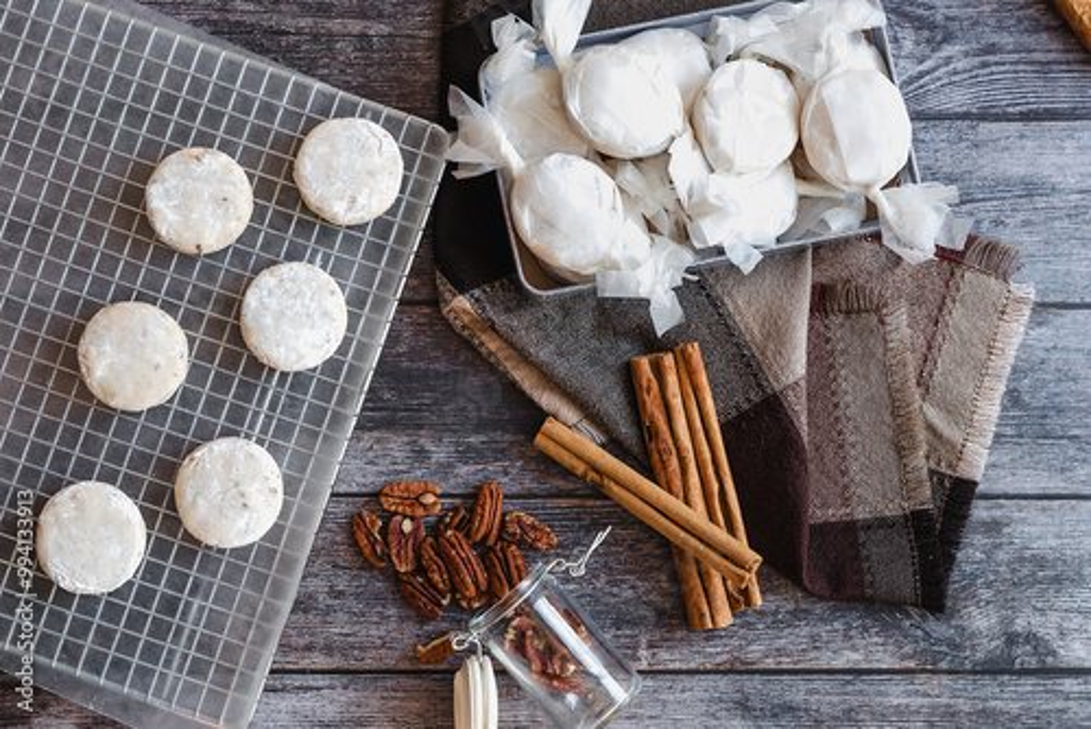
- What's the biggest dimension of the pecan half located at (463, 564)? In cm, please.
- Estimated 2.9 cm.
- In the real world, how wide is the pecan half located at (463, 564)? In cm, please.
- I'd say 1.4 cm.
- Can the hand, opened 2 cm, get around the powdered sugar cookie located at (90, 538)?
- nope
